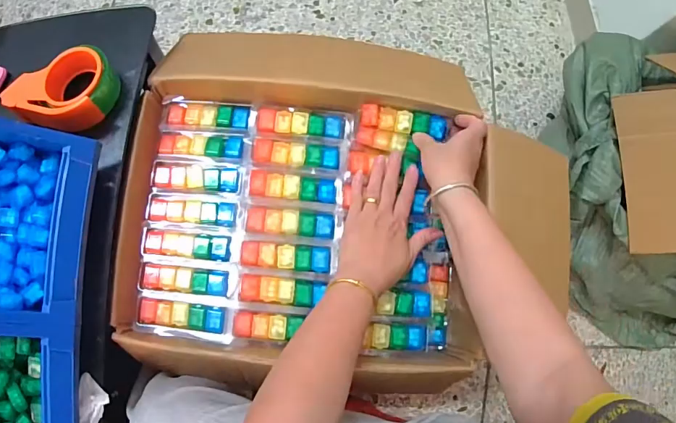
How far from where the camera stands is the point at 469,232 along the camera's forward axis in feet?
1.41

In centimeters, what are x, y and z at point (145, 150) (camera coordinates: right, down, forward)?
(-23.3, -8.1, 50.7)

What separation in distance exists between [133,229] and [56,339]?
16.7 cm

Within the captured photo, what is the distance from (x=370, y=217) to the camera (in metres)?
0.53

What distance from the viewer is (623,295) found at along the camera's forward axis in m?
0.84

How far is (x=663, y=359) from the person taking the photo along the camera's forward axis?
0.92 meters

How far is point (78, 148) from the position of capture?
40.8cm

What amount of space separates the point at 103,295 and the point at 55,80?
26.3 centimetres

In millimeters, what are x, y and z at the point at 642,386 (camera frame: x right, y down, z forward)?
(820, 423, 903)

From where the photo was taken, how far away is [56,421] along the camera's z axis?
1.167ft

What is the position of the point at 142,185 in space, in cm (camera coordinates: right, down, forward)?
(-23.7, -3.8, 50.6)

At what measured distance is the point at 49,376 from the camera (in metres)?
0.36

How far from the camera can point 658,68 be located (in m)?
0.75

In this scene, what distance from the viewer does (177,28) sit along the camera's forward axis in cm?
96.6
